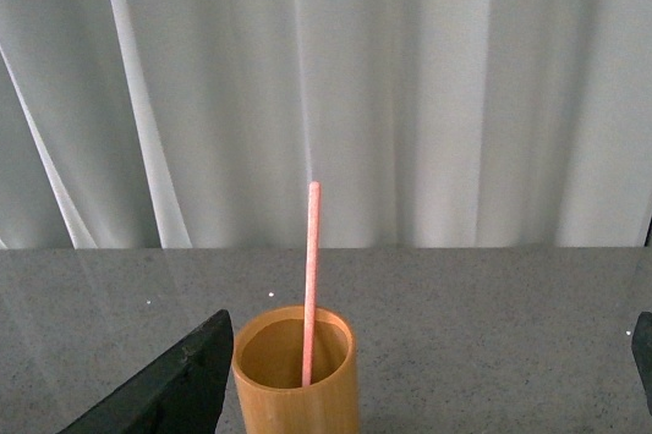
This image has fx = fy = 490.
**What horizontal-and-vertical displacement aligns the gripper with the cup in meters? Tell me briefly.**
About 0.059 m to the left and 0.197 m down.

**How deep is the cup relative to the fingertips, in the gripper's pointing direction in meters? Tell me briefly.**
About 0.119 m, forward only.

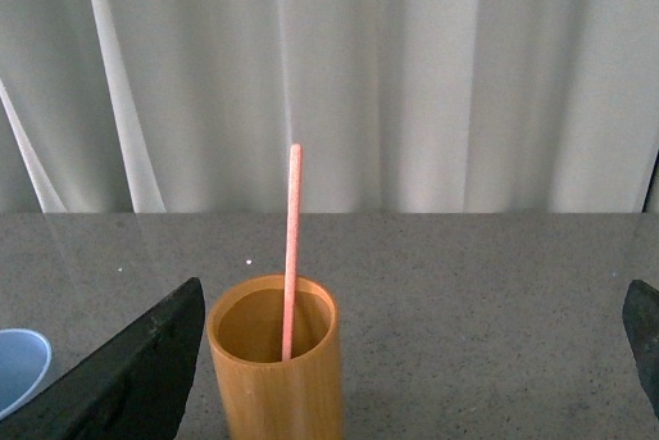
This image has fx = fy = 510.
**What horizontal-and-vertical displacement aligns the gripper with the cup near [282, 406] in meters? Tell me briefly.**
About 0.055 m to the left and 0.197 m down.

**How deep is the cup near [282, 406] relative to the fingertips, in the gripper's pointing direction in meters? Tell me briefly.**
About 0.116 m, forward only.

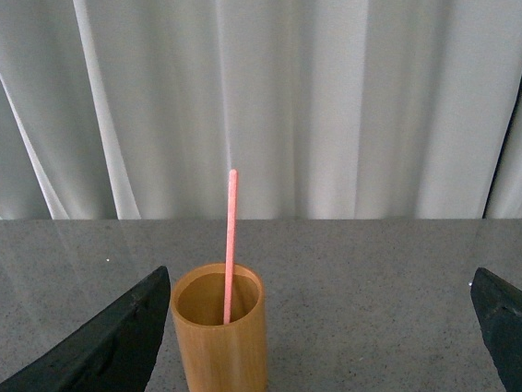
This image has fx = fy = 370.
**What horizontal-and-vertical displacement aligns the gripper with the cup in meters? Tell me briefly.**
About 0.057 m to the left and 0.197 m down.

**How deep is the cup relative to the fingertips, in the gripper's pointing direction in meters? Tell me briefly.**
About 0.118 m, forward only.

